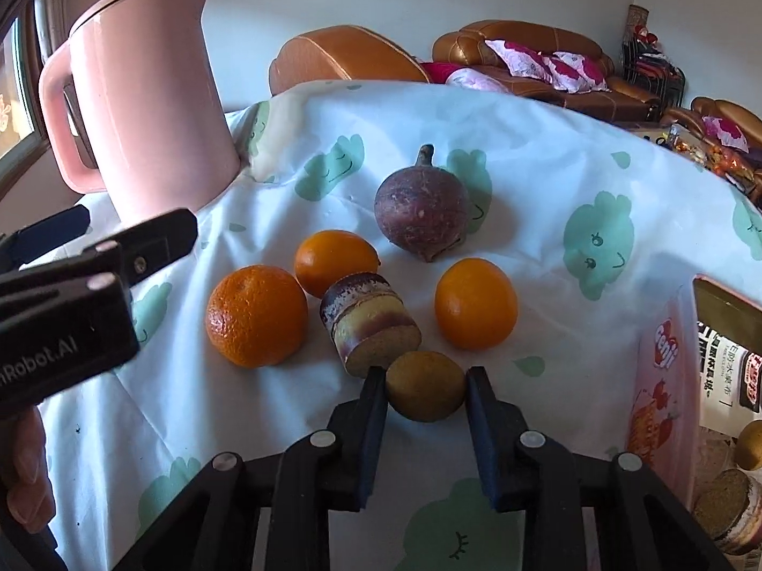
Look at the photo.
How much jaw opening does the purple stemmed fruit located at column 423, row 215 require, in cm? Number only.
4.9

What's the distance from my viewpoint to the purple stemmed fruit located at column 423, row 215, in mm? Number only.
156

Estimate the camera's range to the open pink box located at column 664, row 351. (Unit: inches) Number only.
4.4

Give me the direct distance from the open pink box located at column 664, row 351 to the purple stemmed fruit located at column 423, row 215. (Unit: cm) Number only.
12.9

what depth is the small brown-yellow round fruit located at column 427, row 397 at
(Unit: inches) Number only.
4.1

